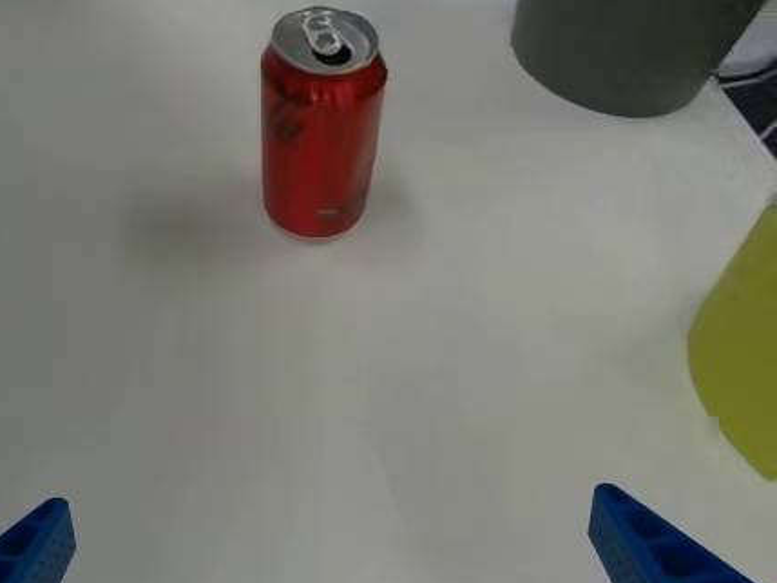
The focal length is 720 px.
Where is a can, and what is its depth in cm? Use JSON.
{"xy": [323, 89], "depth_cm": 34.5}
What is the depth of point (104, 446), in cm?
34.9
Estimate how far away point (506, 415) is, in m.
0.385
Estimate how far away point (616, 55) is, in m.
0.498
